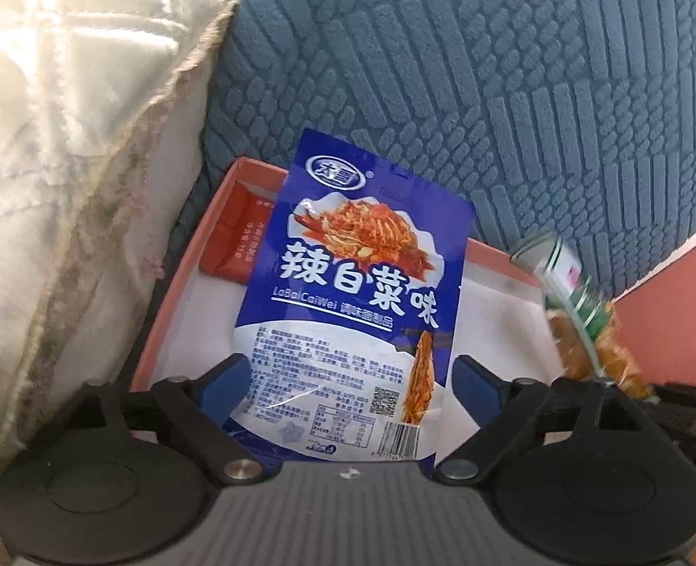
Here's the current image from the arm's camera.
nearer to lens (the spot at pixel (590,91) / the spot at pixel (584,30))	the spot at pixel (584,30)
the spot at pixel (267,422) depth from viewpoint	5.5 in
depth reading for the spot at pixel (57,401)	2.6 in
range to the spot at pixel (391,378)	6.5 in
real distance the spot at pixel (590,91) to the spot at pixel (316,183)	6.2 in
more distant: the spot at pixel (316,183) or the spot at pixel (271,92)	the spot at pixel (316,183)
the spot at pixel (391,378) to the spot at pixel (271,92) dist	5.7 in
